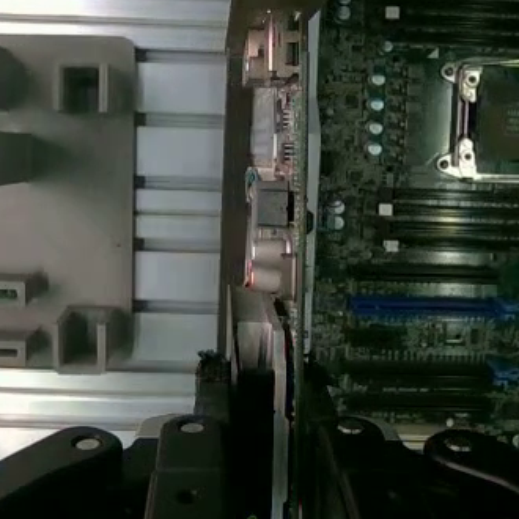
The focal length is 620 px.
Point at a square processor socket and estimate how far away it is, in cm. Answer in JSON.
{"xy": [518, 114], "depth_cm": 37.5}
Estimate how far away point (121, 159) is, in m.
0.387
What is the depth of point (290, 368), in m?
0.130
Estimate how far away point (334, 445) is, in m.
0.100
